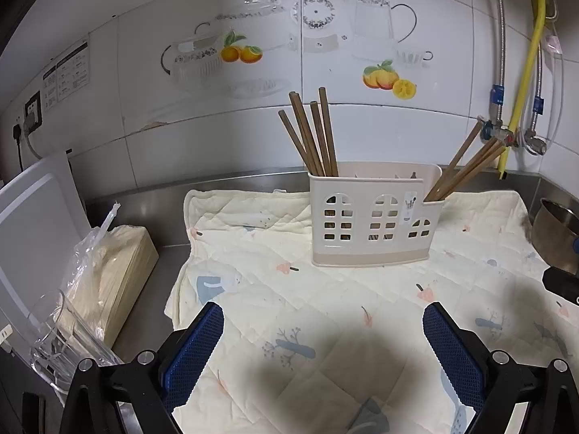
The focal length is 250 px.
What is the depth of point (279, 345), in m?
0.258
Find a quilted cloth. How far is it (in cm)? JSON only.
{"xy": [324, 391], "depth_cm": 21.3}
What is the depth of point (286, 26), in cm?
27.9
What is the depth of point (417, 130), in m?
0.407
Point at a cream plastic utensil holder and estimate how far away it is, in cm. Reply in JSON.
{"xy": [373, 216], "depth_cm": 32.6}
